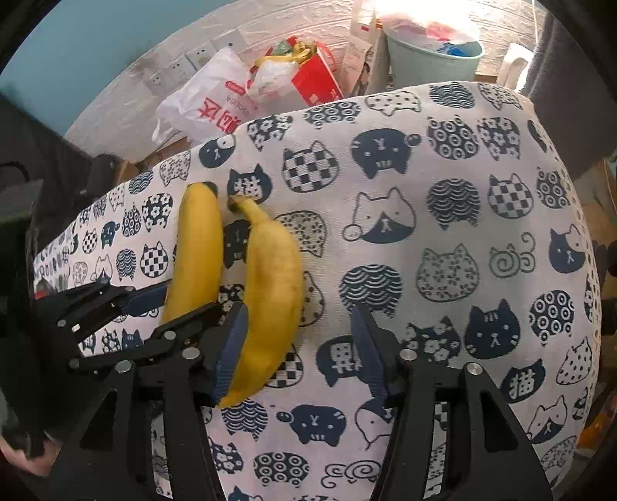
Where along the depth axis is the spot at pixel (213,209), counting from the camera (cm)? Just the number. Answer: 16.6
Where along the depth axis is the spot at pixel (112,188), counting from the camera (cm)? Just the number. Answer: 72.7
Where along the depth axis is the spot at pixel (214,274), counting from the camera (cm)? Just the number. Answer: 15.9
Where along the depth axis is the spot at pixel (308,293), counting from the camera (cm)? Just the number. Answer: 15.6
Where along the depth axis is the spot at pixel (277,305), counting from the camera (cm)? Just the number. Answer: 13.3
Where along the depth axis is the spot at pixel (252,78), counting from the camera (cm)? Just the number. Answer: 42.5
